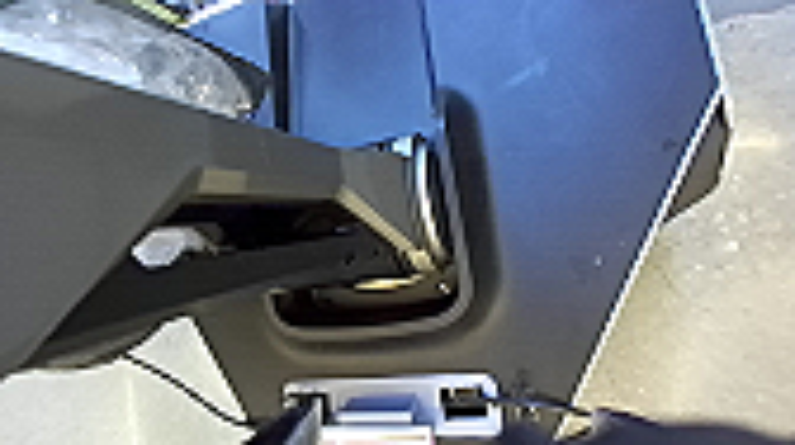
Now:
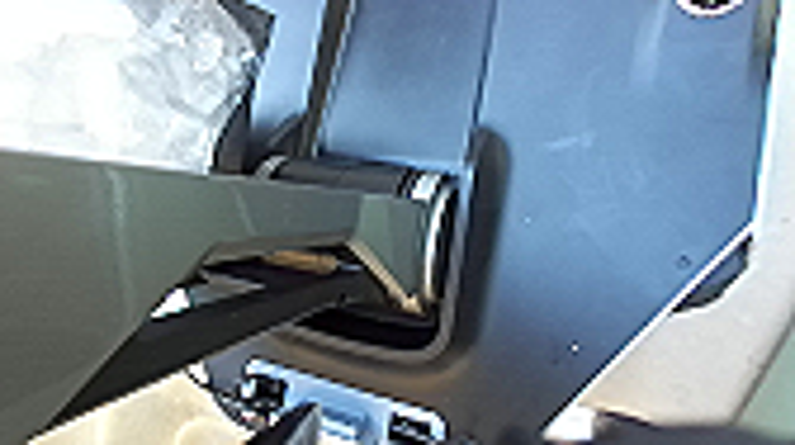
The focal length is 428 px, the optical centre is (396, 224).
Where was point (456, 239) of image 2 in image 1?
[447, 191]
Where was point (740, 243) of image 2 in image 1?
[716, 107]
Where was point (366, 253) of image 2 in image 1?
[358, 204]
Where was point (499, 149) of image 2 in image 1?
[463, 103]
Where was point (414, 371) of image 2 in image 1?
[449, 338]
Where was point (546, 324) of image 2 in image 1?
[560, 247]
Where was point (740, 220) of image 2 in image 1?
[706, 87]
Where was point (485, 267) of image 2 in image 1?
[484, 213]
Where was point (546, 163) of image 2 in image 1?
[510, 99]
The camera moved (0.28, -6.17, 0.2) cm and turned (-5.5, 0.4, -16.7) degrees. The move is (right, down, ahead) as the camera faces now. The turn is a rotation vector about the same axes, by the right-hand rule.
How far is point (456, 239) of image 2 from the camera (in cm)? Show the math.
Match in image 1: (447, 191)
Lens distortion: small
Corrected for the turn = (447, 191) rotated by (5.5, -0.4, 16.7) degrees = (458, 166)
Shift in y = 166 - 239 = -73 px
Pixels from centre = 166 - 224 = -58 px
Depth = (focal length * move down - pixels from centre * move ahead) / shift = (428 * (-6.17) - (-58) * 0.2) / (-73) = (-2640.76 - (-11.6)) / (-73) = -2629.16 / (-73) = 36.0 cm
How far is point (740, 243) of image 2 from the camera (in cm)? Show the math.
Match in image 1: (716, 107)
Lens distortion: small
Corrected for the turn = (716, 107) rotated by (5.5, -0.4, 16.7) degrees = (744, 162)
Shift in y = 162 - 243 = -81 px
Pixels from centre = 162 - 224 = -62 px
Depth = (focal length * move down - pixels from centre * move ahead) / shift = (428 * (-6.17) - (-62) * 0.2) / (-81) = (-2640.76 - (-12.4)) / (-81) = -2628.36 / (-81) = 32.4 cm
